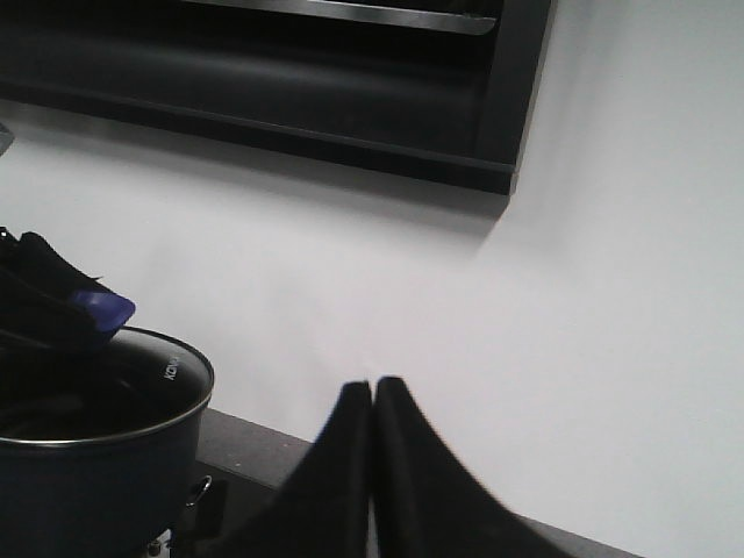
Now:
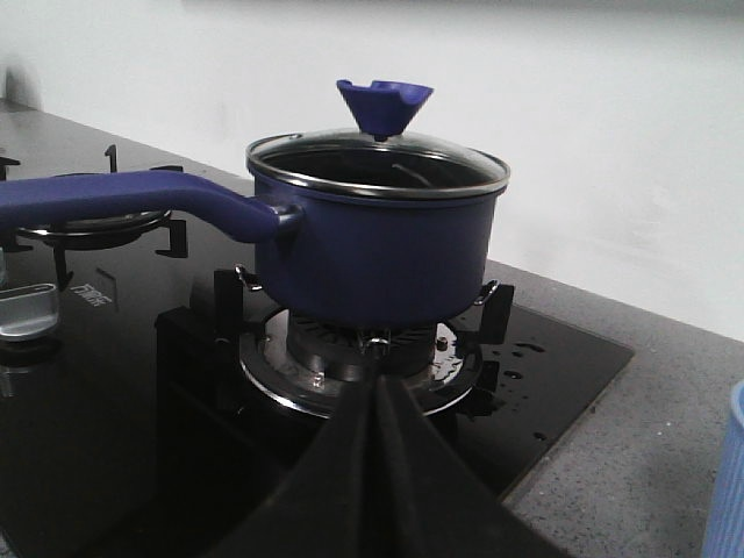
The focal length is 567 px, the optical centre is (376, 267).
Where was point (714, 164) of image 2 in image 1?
[408, 336]
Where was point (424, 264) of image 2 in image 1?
[113, 502]
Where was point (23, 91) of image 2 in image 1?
out of view
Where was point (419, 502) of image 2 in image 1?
on the gripper
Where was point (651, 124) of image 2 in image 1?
[359, 300]
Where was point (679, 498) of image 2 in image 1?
out of view
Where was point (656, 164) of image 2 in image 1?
[365, 333]
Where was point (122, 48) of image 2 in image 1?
out of view
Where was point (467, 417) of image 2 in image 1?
out of view
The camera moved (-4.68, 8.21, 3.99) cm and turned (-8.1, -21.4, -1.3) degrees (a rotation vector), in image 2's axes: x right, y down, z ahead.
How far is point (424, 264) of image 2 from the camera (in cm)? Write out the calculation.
Same point in image 1: (113, 502)
Lens distortion: small
Corrected for the turn = (113, 502) rotated by (8.1, 21.4, 1.3) degrees = (344, 393)
Shift in y = 393 - 264 = 129 px
Pixels from centre = 393 - 267 = 126 px
Depth = (focal length · move down - pixels from centre · move ahead) / shift = (567 · 8.21 - 126 · 3.99) / 129 = (4655.07 - 502.74) / 129 = 4152.33 / 129 = 32.2 cm
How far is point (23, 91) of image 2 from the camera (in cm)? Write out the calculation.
Same point in image 1: out of view, so can't triangulate
Estimated depth ≈ 123.0 cm
